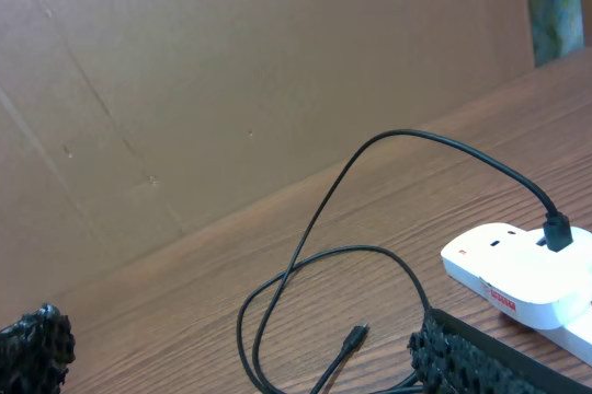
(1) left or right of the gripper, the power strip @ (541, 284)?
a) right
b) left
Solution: a
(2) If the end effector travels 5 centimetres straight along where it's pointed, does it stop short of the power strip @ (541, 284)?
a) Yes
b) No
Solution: a
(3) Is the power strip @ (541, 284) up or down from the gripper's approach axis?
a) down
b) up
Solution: a
